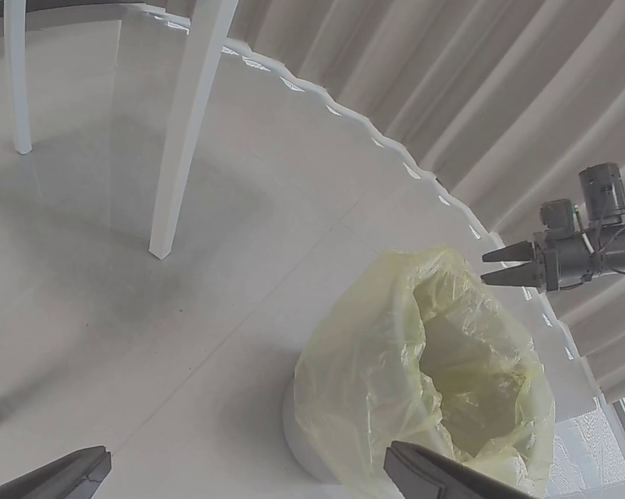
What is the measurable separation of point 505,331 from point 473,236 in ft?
3.192

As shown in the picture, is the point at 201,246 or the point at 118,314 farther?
the point at 201,246

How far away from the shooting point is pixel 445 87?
1130 mm

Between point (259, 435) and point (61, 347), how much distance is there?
28.1cm

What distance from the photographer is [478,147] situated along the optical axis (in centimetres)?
113.6

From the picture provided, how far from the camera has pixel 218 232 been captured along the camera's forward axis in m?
0.521

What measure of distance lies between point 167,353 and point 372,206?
0.681 m

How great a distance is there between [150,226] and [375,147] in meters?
0.983

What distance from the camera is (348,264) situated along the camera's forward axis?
64.9 centimetres

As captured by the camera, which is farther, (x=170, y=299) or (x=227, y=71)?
(x=227, y=71)

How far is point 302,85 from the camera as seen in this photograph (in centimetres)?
129.2

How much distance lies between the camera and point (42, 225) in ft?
1.148

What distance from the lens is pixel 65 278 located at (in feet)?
1.062

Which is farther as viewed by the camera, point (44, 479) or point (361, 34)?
point (361, 34)

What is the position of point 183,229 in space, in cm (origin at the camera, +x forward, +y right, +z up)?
(48.6, -21.6, 4.0)

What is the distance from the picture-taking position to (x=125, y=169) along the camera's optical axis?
1.657ft

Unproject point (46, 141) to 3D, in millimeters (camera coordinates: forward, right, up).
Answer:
(452, -515, 248)

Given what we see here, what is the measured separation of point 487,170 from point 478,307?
1053mm

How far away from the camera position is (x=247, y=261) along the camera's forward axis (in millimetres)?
512

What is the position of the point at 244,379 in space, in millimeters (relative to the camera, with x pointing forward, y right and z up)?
(377, -88, -177)

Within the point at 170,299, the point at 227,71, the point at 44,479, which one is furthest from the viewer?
the point at 227,71

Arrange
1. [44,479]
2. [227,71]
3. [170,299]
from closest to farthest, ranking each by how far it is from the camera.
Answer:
[44,479] < [170,299] < [227,71]

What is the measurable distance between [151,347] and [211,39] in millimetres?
353
